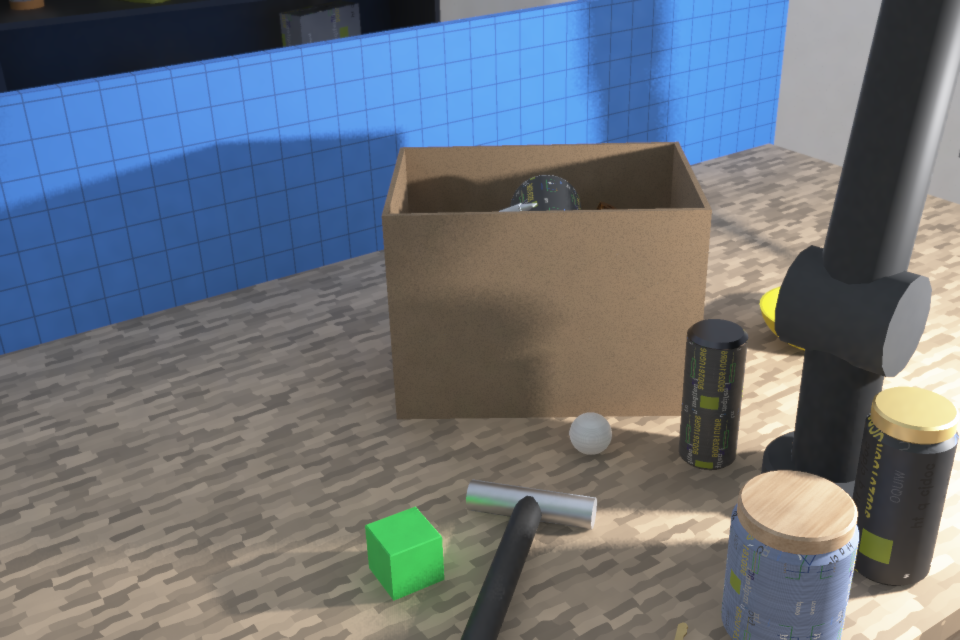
Looking at this photo, what's the depth of the hammer at (516, 542)? Use centimeters.
Answer: 84.4 centimetres
Check which of the ball at (590, 433) and the jar at (789, 559) is farther from the camera.
Answer: the ball
Tell me the distance from the camera to the cube at (405, 553). Use centimeters.
Answer: 80.9 centimetres
For this image, determine the depth of point (507, 328). Use centimeters.
Answer: 100.8 centimetres
What's the distance to point (531, 355) from the camera position? Use centimeters.
Answer: 102.1 centimetres
Please report the distance between the lens and point (136, 575). Use centimeters.
Answer: 85.8 centimetres
